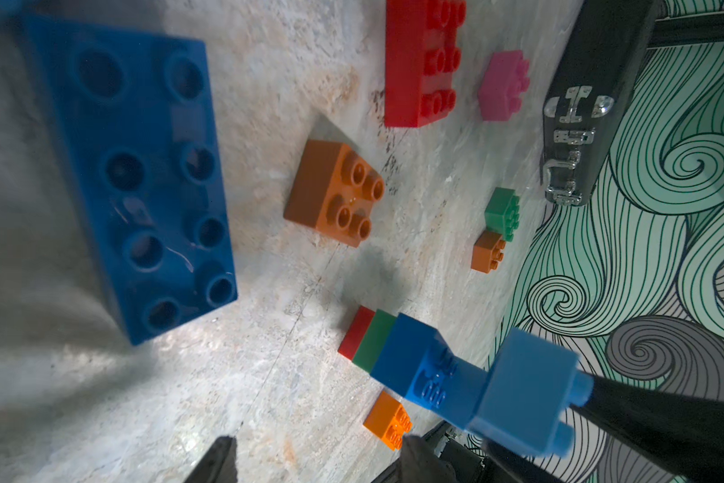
Say whether the green brick at pixel (373,343) is left of the gripper. Answer yes or no.
Answer:
No
How far is the green brick at pixel (373,343) in front of your fingers, counting only the gripper's forward direction? A rough figure will do.
Answer:
72 mm
